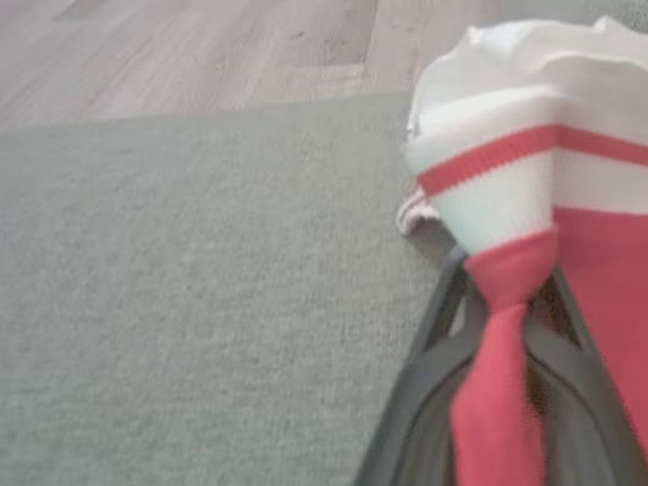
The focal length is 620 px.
**Question:** Pixel (87, 299) further away than pixel (300, 322)? Yes or no?
**Answer:** Yes.

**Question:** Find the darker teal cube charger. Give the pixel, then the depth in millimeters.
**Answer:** There isn't a darker teal cube charger in this view.

**Question:** At which pixel can you see a pale wooden floor, and how far away, in millimeters?
**Answer:** (72, 6), 1559 mm

